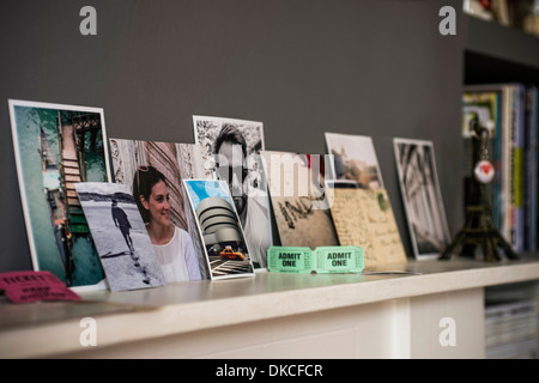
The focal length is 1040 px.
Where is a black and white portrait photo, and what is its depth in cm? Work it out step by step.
Pixel: (240, 175)
Edge pixels: (219, 117), (266, 265)
Size in pixels = √((266 - 219)² + (265 - 117)²) = 155 px
Real size ≈ 16.5 cm
Depth = focal length × real size / size in pixels = 1040 × 16.5 / 155 = 110.7 cm
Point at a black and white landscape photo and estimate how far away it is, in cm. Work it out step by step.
Pixel: (120, 236)
Edge pixels: (95, 182), (144, 287)
Size in pixels = √((144 - 95)² + (287 - 182)²) = 116 px
Real size ≈ 10.7 cm
Depth = focal length × real size / size in pixels = 1040 × 10.7 / 116 = 95.9 cm
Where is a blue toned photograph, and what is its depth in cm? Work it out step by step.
Pixel: (53, 186)
Edge pixels: (50, 104), (70, 286)
Size in pixels = √((70 - 50)² + (286 - 104)²) = 183 px
Real size ≈ 16.7 cm
Depth = focal length × real size / size in pixels = 1040 × 16.7 / 183 = 94.9 cm
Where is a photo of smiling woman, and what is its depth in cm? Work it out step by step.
Pixel: (163, 226)
Edge pixels: (139, 166), (186, 280)
Size in pixels = √((186 - 139)² + (280 - 166)²) = 123 px
Real size ≈ 12.0 cm
Depth = focal length × real size / size in pixels = 1040 × 12.0 / 123 = 101.5 cm
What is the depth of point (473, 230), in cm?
129.7
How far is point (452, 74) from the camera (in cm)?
145.2
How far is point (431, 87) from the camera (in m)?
1.42
